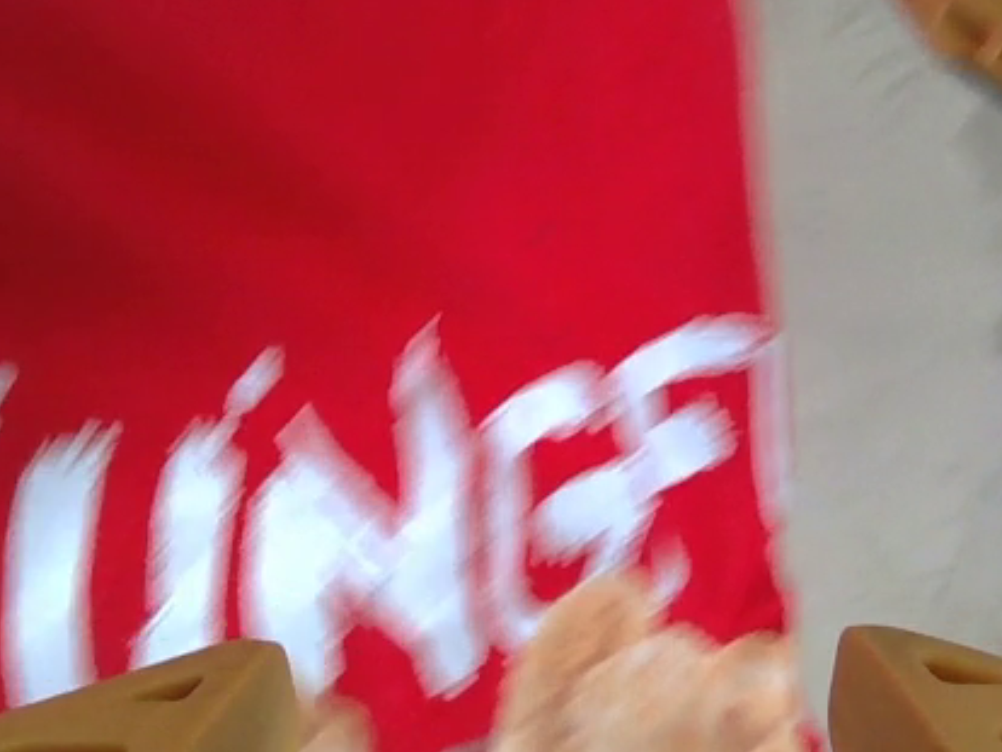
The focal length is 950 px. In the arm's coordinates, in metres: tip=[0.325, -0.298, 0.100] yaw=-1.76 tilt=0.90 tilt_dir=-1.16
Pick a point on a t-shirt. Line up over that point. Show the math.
T-shirt: at (269, 238)
Where the gripper would land: (229, 557)
Error right in the picture ≈ 0.006 m
Error up in the picture ≈ 0.048 m
Picture right, in the arm's axes = (cos(yaw), sin(yaw)) = (cos(-1.76), sin(-1.76)) = (-0.188, -0.982)
Picture up, in the arm's axes = (-sin(yaw), cos(yaw)) = (0.982, -0.188)
Move = error right × picture right + error up × picture up = 0.006 × (-0.188, -0.982) + 0.048 × (0.982, -0.188) = (0.046, -0.015) m
Goal = tip + move = (0.325, -0.298) + (0.046, -0.015) = (0.371, -0.313) m
Length of the move = √(0.046² + (-0.015)²) = 0.048 m
Lined up to begin with (within 0.02 m)? 0.048 ≥ 0.02, so no
